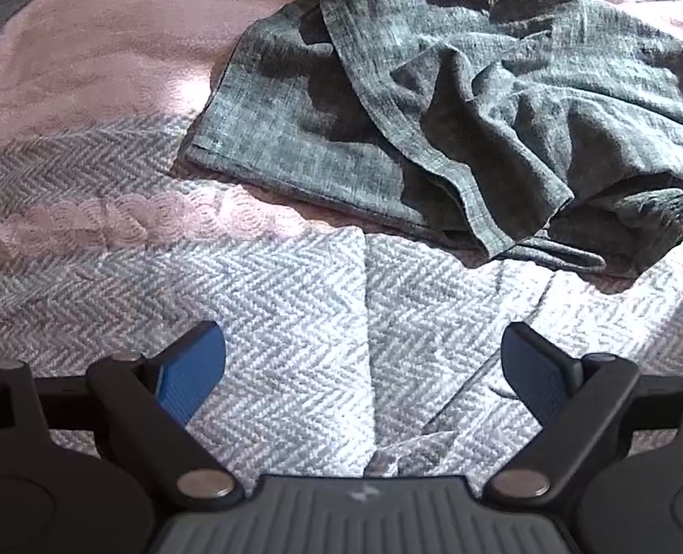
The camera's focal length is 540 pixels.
the crumpled grey-green garment at (474, 100) depth value (m) = 0.336
farther one between pixel (573, 455) and pixel (460, 21) = pixel (460, 21)
pixel (611, 279) observed depth (m) = 0.318
pixel (55, 27) z-depth (m) = 0.398
camera depth of pixel (263, 45) (m) = 0.360
pixel (460, 21)–the crumpled grey-green garment at (474, 100) distance (m) = 0.089
real distance pixel (263, 45) to pixel (55, 27) (m) = 0.212
more distant: pixel (649, 5) or pixel (322, 201) = pixel (649, 5)
